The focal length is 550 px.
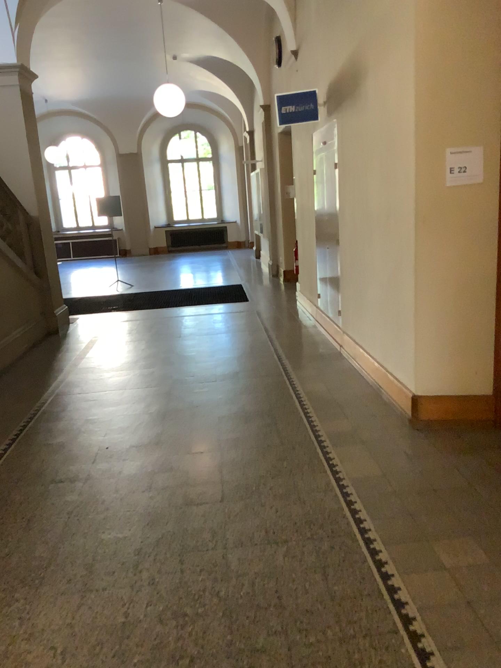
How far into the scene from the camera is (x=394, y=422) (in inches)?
147

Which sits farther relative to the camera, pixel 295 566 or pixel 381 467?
pixel 381 467

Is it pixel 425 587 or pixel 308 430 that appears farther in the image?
pixel 308 430

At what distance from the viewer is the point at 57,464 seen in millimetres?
3453

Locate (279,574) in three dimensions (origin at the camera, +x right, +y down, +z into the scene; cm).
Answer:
(13, 104, 231)

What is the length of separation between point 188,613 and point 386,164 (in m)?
3.00

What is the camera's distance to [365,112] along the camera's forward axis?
13.6 ft

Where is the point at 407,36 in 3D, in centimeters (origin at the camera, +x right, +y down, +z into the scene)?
(91, -168, 318)

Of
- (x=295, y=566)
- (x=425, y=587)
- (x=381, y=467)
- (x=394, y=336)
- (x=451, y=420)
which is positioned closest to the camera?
(x=425, y=587)

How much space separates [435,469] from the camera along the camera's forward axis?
307cm

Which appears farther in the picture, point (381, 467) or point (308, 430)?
point (308, 430)

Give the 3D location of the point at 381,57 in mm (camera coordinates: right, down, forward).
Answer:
(879, -1799, 3672)

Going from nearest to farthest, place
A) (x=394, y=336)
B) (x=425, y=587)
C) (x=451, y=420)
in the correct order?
(x=425, y=587), (x=451, y=420), (x=394, y=336)

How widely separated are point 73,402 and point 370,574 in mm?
3012

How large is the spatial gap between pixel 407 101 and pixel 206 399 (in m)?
2.57

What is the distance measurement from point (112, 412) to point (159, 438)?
69 cm

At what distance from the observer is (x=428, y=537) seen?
8.14ft

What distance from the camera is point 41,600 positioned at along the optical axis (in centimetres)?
225

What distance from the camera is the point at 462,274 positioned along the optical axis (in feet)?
11.2

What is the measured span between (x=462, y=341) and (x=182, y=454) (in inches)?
75.6

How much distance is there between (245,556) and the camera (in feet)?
8.01

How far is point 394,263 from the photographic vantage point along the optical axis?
3.79m

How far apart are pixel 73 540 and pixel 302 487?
1.19 m
